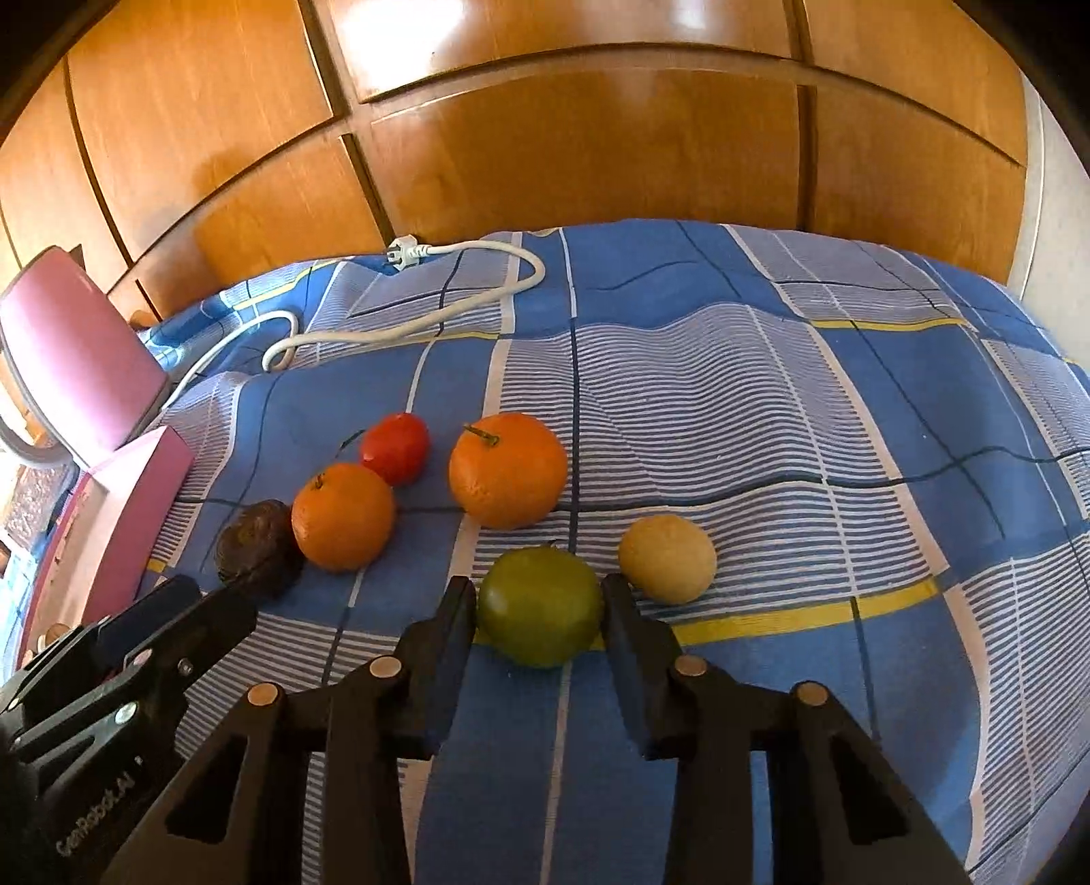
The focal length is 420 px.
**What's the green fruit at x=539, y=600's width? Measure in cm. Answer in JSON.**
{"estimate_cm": 3.2}

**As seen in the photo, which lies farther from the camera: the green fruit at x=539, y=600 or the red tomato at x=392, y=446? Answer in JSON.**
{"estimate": "red tomato"}

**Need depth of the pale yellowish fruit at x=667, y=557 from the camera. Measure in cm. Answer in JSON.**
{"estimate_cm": 10.4}

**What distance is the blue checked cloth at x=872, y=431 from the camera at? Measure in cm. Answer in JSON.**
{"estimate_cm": 13.4}

